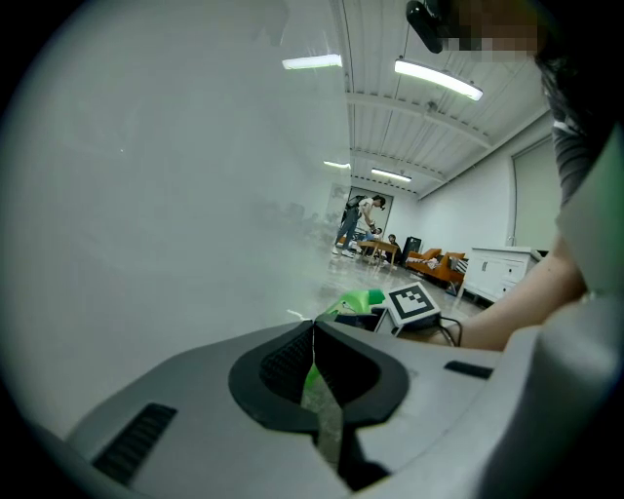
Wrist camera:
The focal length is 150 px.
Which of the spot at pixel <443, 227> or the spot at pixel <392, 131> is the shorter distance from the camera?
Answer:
spot at pixel <392, 131>
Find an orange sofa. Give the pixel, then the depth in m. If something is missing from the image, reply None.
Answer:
<444, 264>, 2.0 m
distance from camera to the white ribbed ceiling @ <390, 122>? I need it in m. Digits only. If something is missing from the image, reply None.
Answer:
2.3
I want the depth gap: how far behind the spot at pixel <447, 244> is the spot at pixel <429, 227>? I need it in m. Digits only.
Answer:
1.0
